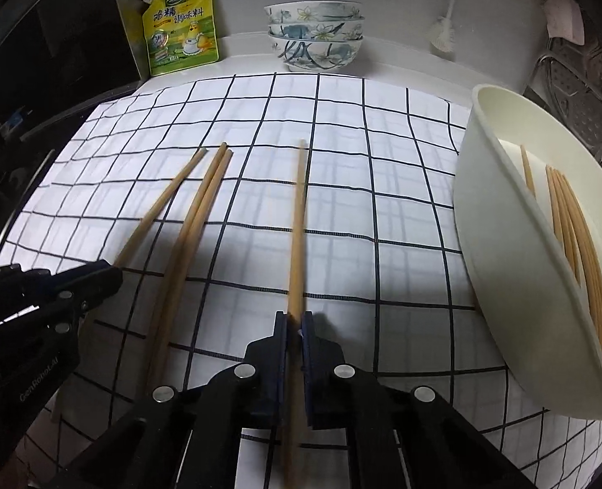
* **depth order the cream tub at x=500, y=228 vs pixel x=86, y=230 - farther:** pixel x=86, y=230
